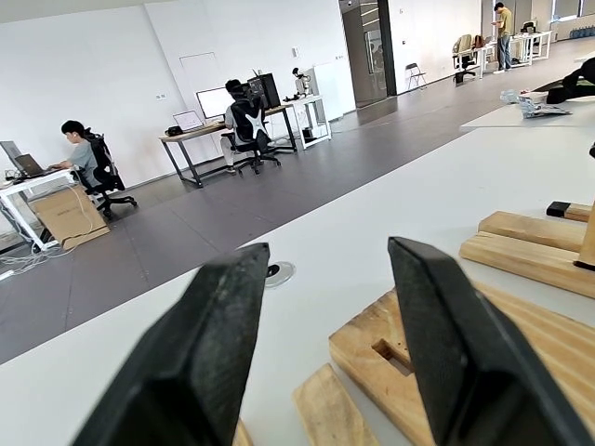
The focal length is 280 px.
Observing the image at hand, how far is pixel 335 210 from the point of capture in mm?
483

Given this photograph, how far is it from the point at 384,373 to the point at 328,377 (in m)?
0.04

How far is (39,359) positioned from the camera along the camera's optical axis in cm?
32.2

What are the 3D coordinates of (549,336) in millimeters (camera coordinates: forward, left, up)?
(182, -154, -65)

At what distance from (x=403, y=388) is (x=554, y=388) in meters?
0.14

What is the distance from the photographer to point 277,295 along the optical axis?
324mm

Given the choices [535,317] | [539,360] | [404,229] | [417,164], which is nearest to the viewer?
[539,360]

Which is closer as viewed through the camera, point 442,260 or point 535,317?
point 442,260

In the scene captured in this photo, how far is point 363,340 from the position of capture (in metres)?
0.21

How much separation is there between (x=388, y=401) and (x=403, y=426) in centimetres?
1.4

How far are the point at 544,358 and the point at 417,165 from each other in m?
0.47

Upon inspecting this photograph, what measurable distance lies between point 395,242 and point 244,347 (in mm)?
55

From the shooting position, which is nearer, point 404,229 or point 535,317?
point 535,317

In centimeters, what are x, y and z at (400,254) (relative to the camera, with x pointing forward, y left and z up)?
(8.6, -2.7, -0.5)

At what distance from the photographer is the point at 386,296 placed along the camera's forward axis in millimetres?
243

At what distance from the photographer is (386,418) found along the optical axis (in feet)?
0.57

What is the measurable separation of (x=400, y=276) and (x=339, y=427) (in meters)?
0.13

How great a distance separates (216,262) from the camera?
0.236 feet

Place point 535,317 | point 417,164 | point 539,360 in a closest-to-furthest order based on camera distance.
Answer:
point 539,360
point 535,317
point 417,164

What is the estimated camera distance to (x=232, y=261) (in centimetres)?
7.3

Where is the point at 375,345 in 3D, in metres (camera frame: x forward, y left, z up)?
(0.206, -0.046, -0.079)

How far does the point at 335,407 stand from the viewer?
0.17 metres
